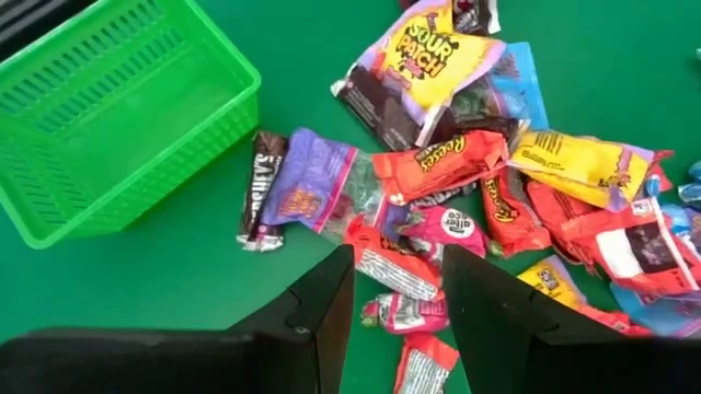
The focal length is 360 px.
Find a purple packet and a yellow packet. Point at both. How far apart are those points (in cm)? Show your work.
Purple packet: at (308, 186), depth ≈ 23.2 cm
Yellow packet: at (595, 169), depth ≈ 20.8 cm
Gap across the image ≈ 17.3 cm
Depth gap = 23.2 - 20.8 = 2.4 cm
Total distance = √(gap across the image² + depth gap²) = √(17.3² + 2.4²) = 17.5 cm
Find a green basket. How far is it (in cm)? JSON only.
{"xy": [129, 100], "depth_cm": 26.1}
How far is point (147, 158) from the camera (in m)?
0.252
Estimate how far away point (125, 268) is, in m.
0.238
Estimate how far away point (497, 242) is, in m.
0.229
